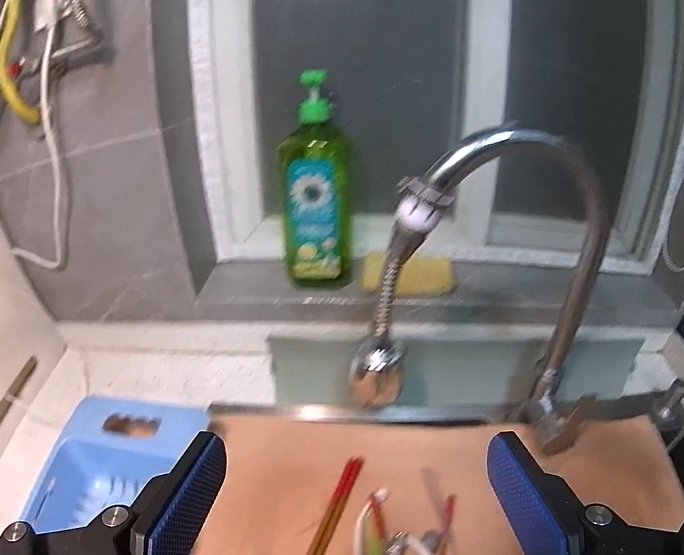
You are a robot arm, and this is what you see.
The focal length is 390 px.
How far is the point at (676, 270) from the tan board at (585, 480) (mm)? -> 448 millimeters.
Tell me how far into the scene the tan board at (585, 480) sits, measured from the camera. Measure in mm. -> 303 millimeters.
How far are the point at (481, 124) and the point at (520, 308) from each other (mm)? -> 263 millimeters.
Depth order question: does the point at (379, 493) come after the point at (568, 250) going away from the camera? (yes/no) -> No.
Estimate how far the point at (379, 493) lies from the point at (399, 133) in the physical scene. Measure in mm. -> 449 millimeters.
Depth of the point at (399, 133) from the viewer (mm)? -> 512 millimeters.
